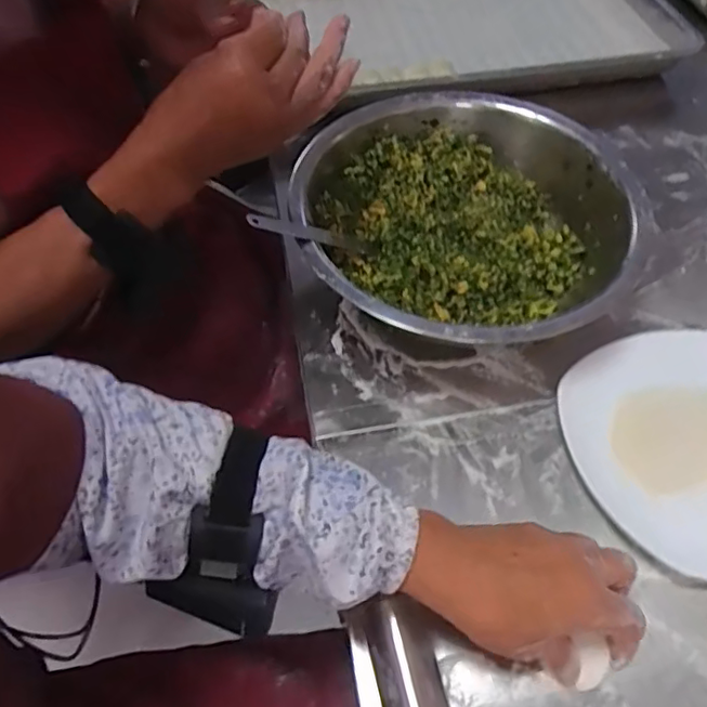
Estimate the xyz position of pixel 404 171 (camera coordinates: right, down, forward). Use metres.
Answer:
(0.045, -0.163, 0.534)

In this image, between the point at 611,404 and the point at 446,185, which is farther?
the point at 446,185

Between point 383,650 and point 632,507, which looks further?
point 632,507

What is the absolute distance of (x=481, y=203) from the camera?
1.753ft

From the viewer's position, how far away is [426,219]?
526 millimetres

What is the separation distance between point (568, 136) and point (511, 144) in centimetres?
6.4

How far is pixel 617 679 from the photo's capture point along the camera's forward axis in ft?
1.22

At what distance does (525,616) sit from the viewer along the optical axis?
1.040 feet

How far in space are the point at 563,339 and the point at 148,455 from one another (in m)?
0.34

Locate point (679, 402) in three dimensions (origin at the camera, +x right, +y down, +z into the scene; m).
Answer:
(0.238, 0.035, 0.450)

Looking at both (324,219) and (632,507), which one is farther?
(324,219)

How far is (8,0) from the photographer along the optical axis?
1.276ft

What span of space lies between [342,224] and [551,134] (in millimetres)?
209

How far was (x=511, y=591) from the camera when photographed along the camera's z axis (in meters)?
0.32

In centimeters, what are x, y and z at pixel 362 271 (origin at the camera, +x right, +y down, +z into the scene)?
(0.7, -6.9, 50.0)

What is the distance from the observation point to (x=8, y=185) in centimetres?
36.7

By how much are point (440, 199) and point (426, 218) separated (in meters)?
0.02

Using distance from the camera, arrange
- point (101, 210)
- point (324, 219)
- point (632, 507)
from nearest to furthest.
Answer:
1. point (101, 210)
2. point (632, 507)
3. point (324, 219)

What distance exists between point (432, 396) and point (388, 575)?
0.20 meters

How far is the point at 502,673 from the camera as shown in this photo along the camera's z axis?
1.232 feet

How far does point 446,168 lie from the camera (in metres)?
0.54

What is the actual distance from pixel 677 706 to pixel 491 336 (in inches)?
9.41

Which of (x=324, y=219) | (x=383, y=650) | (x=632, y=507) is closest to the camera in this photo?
(x=383, y=650)
